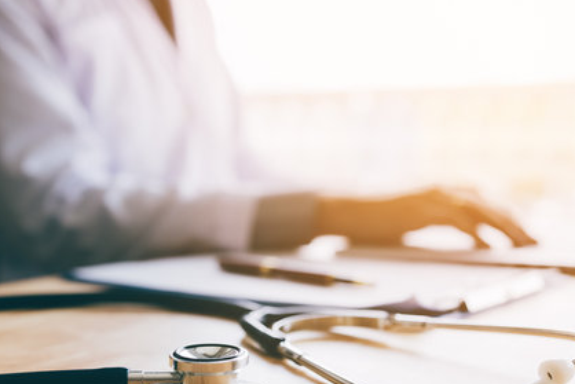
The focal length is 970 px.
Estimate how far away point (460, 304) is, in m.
0.507
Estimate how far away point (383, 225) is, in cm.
81.5
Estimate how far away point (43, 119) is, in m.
0.753
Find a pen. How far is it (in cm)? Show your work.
Position in the image: (277, 270)
Edges: (219, 259), (366, 284)
Size in the image = √((366 − 219)² + (284 − 259)²) = 149 px
Real size ≈ 9.4 cm
Depth = focal length × real size ÷ size in the image = 970 × 9.4 ÷ 149 = 61.2 cm
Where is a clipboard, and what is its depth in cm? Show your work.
Position in the image: (341, 295)
Edges: (69, 274), (544, 286)
Size in the image = √((544 − 69)² + (286 − 274)²) = 475 px
Real size ≈ 28.1 cm
Depth = focal length × real size ÷ size in the image = 970 × 28.1 ÷ 475 = 57.4 cm
